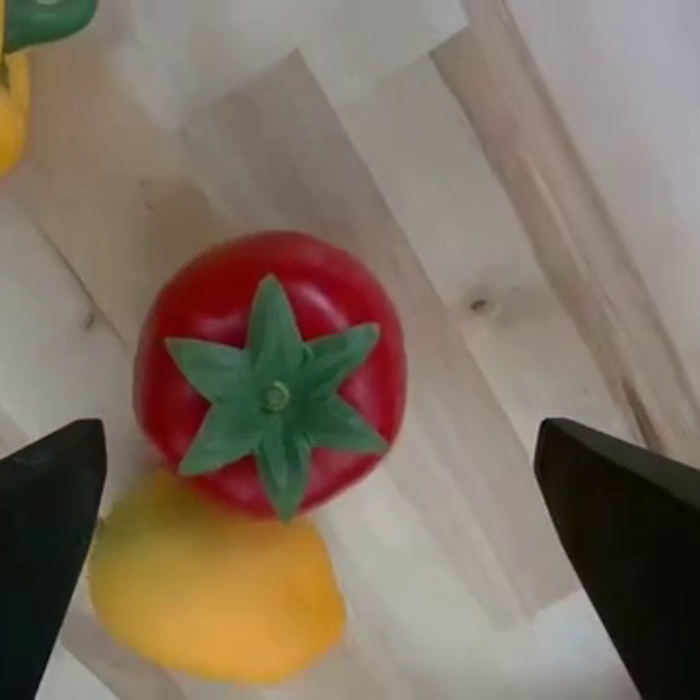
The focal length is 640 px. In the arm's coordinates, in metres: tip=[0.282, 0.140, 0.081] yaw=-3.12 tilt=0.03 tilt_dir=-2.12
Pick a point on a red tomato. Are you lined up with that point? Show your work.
Red tomato: pixel (271, 374)
Spot straight below the gripper: (324, 384)
Error right in the picture ≈ -0.011 m
Error up in the picture ≈ 0.001 m
Picture right, in the arm's axes = (cos(yaw), sin(yaw)) = (cos(-3.12), sin(-3.12)) = (-1.000, -0.022)
Picture up, in the arm's axes = (-sin(yaw), cos(yaw)) = (0.022, -1.000)
Move = error right · picture right + error up · picture up = -0.011 · (-1.000, -0.022) + 0.001 · (0.022, -1.000) = (0.011, -0.001) m
Target = tip + move = (0.282, 0.140) + (0.011, -0.001) = (0.293, 0.139) m
Length of the move = √(0.011² + (-0.001)²) = 0.011 m
Lined up (within 0.02 m)? 0.011 < 0.02, so yes
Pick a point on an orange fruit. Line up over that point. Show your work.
Orange fruit: pixel (212, 582)
Spot straight below the gripper: (324, 384)
Error right in the picture ≈ -0.027 m
Error up in the picture ≈ -0.060 m
Picture right, in the arm's axes = (cos(yaw), sin(yaw)) = (cos(-3.12), sin(-3.12)) = (-1.000, -0.022)
Picture up, in the arm's axes = (-sin(yaw), cos(yaw)) = (0.022, -1.000)
Move = error right · picture right + error up · picture up = -0.027 · (-1.000, -0.022) + (-0.060) · (0.022, -1.000) = (0.026, 0.061) m
Target = tip + move = (0.282, 0.140) + (0.026, 0.061) = (0.308, 0.201) m
Length of the move = √(0.026² + 0.061²) = 0.066 m
Lined up before moving (within 0.02 m)? 0.066 ≥ 0.02, so no
